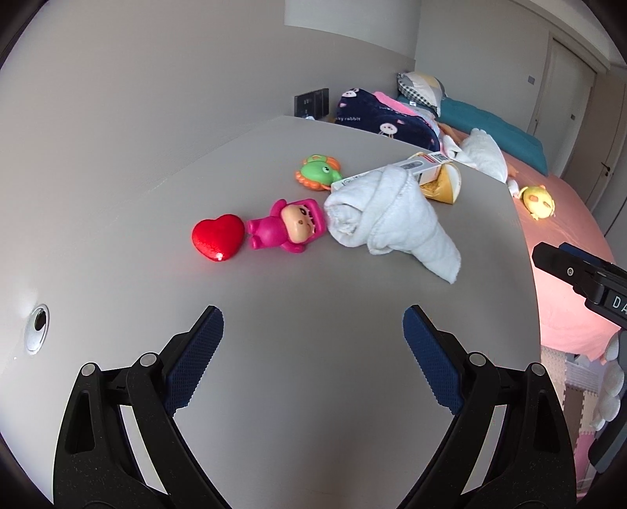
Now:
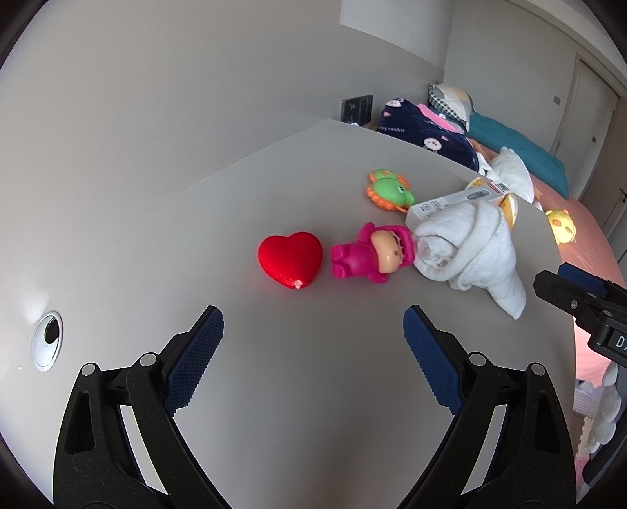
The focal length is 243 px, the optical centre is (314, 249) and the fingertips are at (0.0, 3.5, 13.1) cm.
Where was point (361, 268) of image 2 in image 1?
[272, 239]
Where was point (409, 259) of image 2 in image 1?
[320, 228]
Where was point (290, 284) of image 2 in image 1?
[213, 257]
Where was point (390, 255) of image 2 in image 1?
[297, 225]
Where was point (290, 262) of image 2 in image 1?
[213, 239]
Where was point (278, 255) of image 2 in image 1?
[205, 234]
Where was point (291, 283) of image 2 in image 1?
[214, 256]
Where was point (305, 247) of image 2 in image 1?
[225, 226]
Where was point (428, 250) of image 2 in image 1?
[334, 218]
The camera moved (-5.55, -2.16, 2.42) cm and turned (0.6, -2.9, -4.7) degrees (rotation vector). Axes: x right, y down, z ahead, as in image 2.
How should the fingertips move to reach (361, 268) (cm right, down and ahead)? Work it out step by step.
Match in image 1: (272, 239)
Lens distortion: small
Corrected for the turn = (272, 239) rotated by (-0.6, 2.9, 4.7) degrees = (285, 239)
Parallax in x = 285 - 361 = -76 px
Pixels from centre = 285 - 314 = -29 px
Depth = (focal length · move right - pixels from centre · move ahead) / parallax = (243 · (-5.55) - (-29) · 2.42) / (-76) = (-1348.65 - (-70.18)) / (-76) = -1278.47 / (-76) = 16.8 cm
Right of the camera = (x - centre x) · depth / focal length = (361 - 314) · 16.8 / 243 = 3.2 cm
Down from the camera = (y - centre y) · depth / focal length = (268 - 249) · 16.8 / 243 = 1.3 cm
From the fingertips = (right, down, depth) - fingertips = (3.2, 1.3, 16.8) - (0.0, 3.5, 13.1) = (3.2, -2.2, 3.7) cm
Between the fingers? no
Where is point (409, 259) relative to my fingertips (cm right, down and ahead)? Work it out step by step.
Match in image 1: (320, 228)
Lens distortion: too large to triangulate
Estimated depth ≈ 17.0 cm
Right of the camera ≈ 7.0 cm
Down from the camera ≈ 0.7 cm
From the fingertips = (right, down, depth) - fingertips = (7.0, 0.7, 17.0) - (0.0, 3.5, 13.1) = (7.0, -2.8, 3.9) cm
Between the fingers? no
